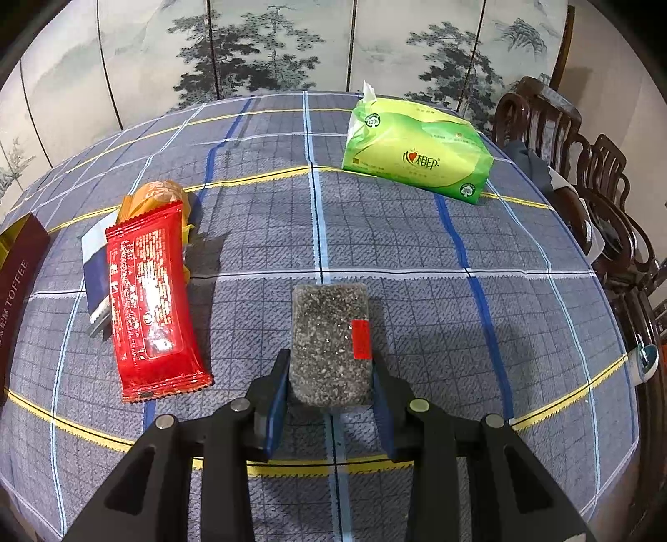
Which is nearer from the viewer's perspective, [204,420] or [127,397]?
[204,420]

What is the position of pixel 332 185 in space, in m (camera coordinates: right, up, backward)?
(0.003, 0.086, -0.202)

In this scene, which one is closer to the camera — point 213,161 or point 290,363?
point 290,363

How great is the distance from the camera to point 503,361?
12.9 centimetres

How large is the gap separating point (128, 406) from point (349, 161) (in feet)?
0.82

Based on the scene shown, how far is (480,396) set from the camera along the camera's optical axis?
118mm

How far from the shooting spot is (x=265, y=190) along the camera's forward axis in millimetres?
201

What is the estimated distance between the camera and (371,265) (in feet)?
0.53

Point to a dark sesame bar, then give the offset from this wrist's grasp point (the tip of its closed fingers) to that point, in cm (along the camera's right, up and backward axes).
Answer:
[329,334], offset (-0.1, 1.7, 2.0)

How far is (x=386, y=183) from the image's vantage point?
20.4 cm

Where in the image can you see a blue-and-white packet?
(95, 266)

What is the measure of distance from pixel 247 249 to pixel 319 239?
0.161 ft

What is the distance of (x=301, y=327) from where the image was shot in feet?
0.36

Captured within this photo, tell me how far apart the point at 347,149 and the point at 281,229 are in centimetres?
9.7

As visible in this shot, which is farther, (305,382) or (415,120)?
(415,120)

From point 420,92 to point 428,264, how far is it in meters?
1.04

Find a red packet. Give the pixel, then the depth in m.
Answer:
(150,300), 0.115 m

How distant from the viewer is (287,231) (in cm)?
17.4

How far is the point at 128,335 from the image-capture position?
0.355ft

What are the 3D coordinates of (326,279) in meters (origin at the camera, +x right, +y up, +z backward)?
(-0.001, 0.006, -0.154)

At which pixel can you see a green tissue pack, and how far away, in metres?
(417, 156), 0.184 metres
